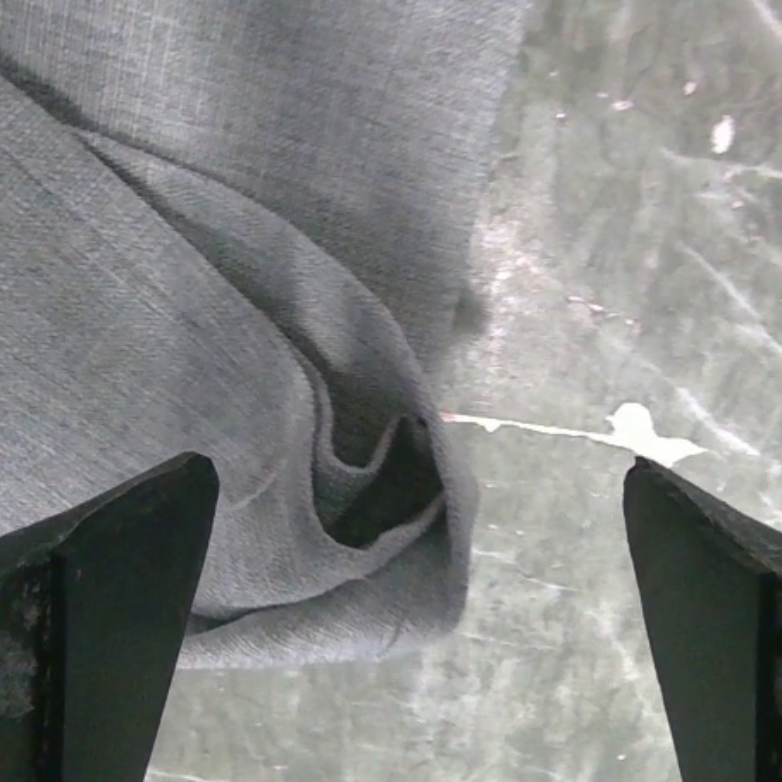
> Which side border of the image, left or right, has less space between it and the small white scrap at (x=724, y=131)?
Right
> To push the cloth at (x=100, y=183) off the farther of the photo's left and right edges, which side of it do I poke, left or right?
Left
